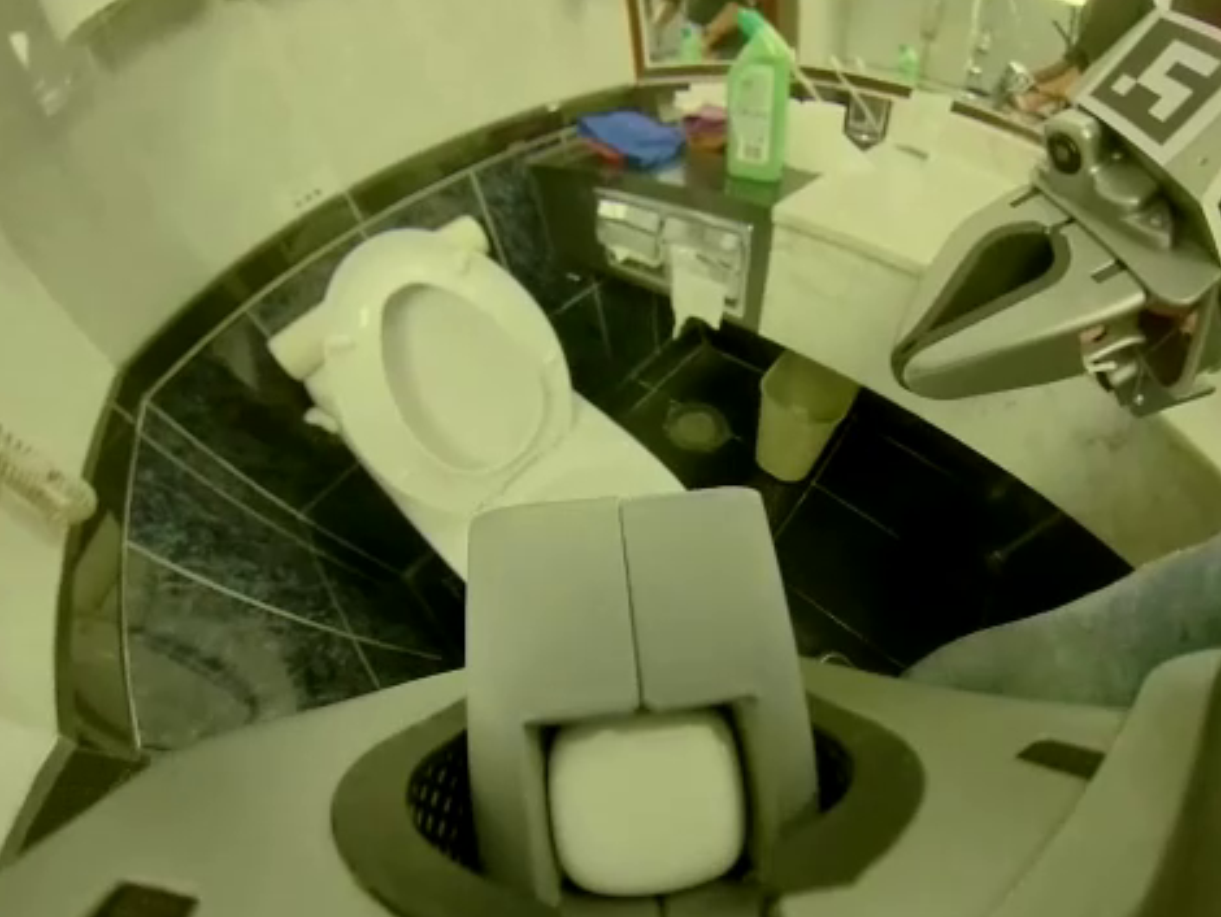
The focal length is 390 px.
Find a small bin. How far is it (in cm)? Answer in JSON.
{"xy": [804, 398], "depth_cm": 104.9}
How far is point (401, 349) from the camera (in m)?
0.507
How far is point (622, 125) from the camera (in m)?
0.565
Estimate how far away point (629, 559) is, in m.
0.078
